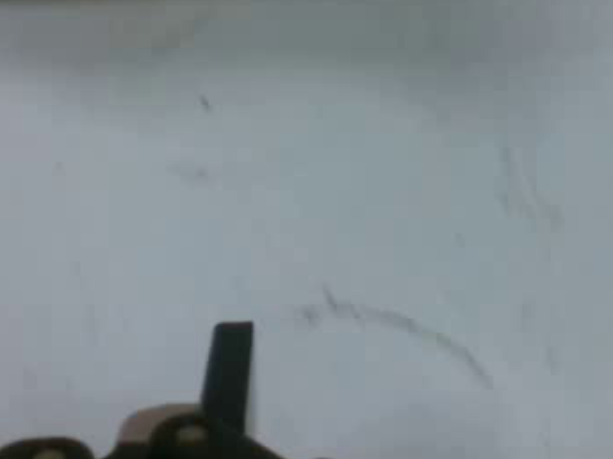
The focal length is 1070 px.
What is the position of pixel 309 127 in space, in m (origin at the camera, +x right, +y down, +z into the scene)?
(0.001, -0.027, 0.285)

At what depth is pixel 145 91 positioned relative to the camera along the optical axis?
0.934 ft

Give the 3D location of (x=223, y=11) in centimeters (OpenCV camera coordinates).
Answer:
(-2.2, -5.8, 28.5)

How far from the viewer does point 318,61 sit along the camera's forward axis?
0.933 ft

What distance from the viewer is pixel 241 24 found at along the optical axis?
28.5 cm

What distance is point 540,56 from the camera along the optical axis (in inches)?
11.17

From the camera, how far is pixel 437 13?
0.284 meters

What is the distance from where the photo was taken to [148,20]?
285 millimetres

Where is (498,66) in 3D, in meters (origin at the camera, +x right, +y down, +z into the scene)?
(0.051, -0.043, 0.284)

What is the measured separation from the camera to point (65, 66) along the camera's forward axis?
285 millimetres

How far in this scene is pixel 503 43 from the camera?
0.931 ft

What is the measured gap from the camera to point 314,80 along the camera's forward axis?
284mm
